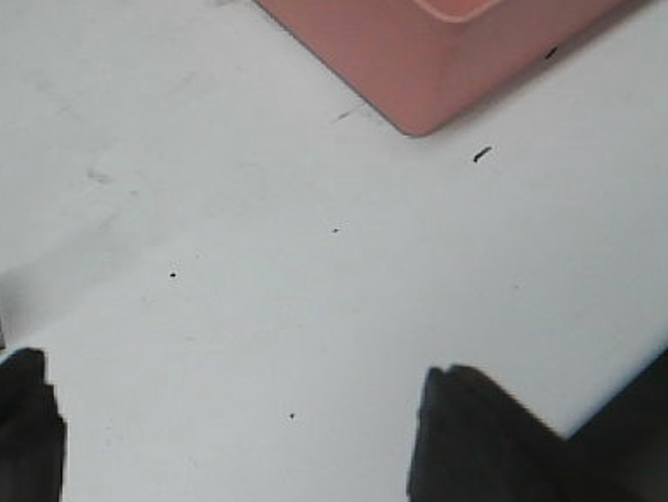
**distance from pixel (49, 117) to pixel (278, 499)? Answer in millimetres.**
253

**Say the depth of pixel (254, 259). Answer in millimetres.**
440

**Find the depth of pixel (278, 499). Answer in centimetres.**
37.6

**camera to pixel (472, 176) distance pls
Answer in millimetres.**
483

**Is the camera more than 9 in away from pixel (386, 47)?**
yes

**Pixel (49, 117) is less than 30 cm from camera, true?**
no

